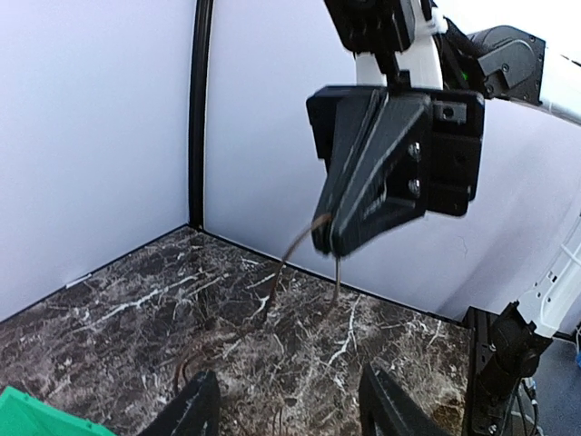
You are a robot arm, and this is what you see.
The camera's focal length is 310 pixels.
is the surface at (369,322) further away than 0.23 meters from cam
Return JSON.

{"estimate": true}

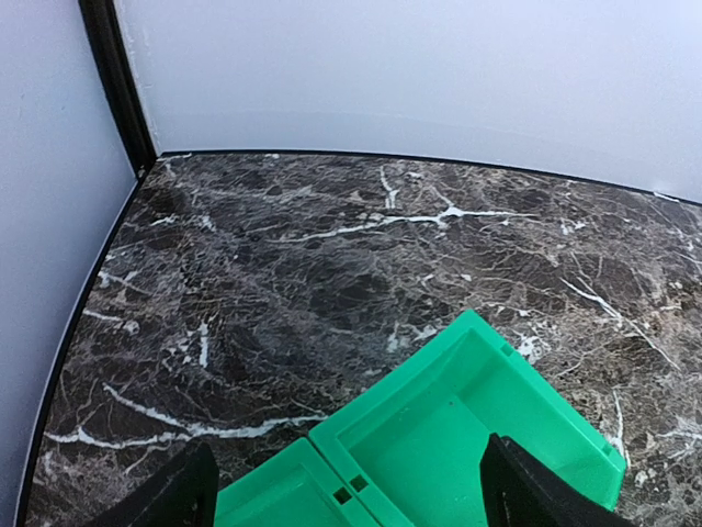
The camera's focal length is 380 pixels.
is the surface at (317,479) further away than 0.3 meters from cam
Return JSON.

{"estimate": false}

